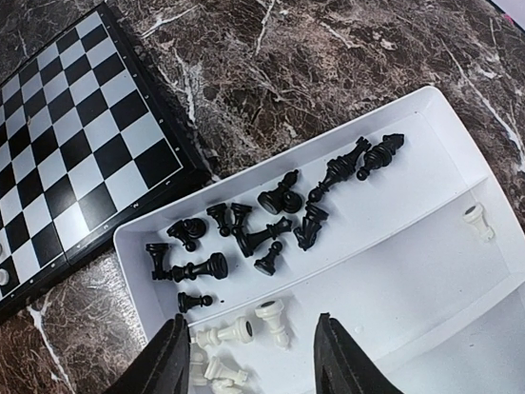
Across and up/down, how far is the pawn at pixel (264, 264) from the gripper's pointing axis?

right 9 millimeters and down 63 millimeters

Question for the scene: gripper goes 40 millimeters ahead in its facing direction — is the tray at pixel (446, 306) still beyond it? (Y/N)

Y

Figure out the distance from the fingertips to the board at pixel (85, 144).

about 244 millimeters

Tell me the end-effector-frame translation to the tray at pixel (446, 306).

right 142 millimeters, down 87 millimeters and forward 70 millimeters

